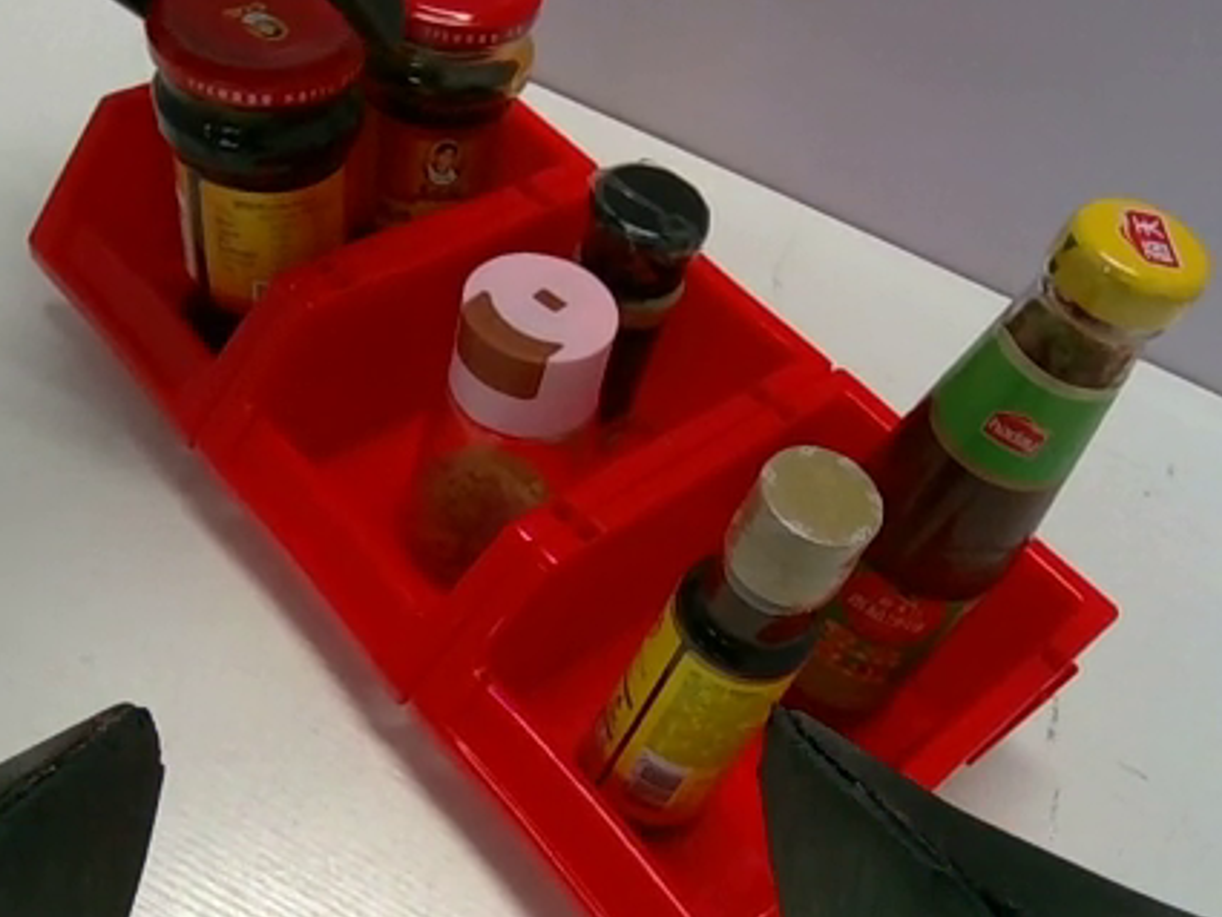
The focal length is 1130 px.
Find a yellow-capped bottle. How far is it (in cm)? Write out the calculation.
Location: (979, 458)
Opposite edges: (912, 410), (1048, 506)
Span in pixels = √((1048 - 912)² + (506 - 410)²) = 166 px
Actual span ≈ 4.4 cm
Distance = focal length · actual span / span in pixels = 1130 · 4.4 / 166 = 30.0 cm
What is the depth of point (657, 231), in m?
0.359
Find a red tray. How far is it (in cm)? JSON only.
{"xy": [309, 415], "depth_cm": 39.0}
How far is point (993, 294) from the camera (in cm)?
54.7
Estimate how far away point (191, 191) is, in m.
0.365
